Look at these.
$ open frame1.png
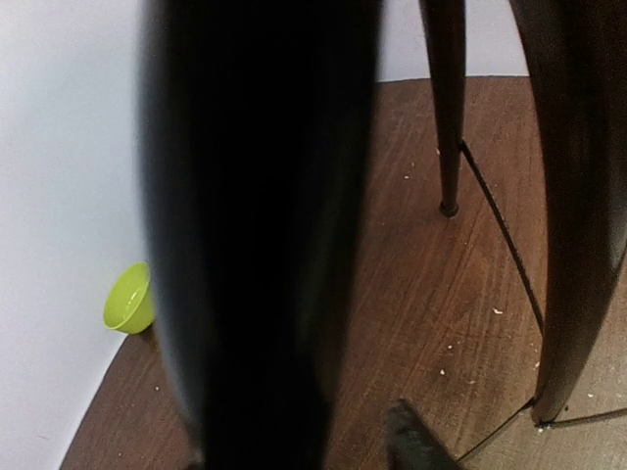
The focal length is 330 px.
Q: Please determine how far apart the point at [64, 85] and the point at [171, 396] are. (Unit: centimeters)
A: 44.8 cm.
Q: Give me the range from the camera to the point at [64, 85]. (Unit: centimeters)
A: 33.4 cm.
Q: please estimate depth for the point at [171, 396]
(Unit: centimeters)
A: 33.4 cm.
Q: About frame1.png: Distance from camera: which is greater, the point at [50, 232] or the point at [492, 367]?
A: The point at [50, 232].
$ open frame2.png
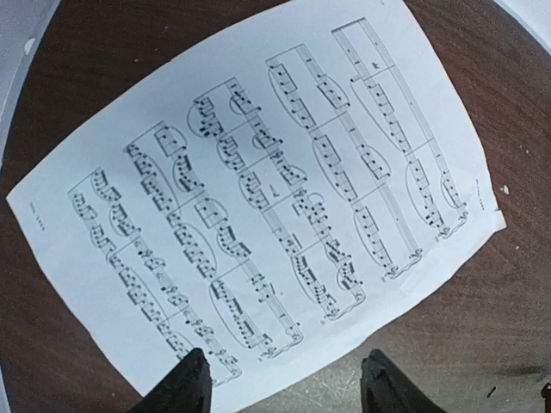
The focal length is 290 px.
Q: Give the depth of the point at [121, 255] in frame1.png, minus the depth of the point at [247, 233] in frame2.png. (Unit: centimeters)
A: 29.5 cm.
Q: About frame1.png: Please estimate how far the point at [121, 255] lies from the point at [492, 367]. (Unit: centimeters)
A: 50.5 cm.
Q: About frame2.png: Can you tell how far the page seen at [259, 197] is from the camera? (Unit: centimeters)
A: 15.5 cm.
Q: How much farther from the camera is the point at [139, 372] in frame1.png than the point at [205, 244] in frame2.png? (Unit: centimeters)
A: 22.7 cm.
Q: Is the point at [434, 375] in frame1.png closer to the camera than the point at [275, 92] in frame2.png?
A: No.
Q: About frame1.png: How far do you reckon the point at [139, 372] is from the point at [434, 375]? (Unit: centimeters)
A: 37.4 cm.
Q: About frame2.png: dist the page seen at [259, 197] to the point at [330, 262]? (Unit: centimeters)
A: 5.6 cm.
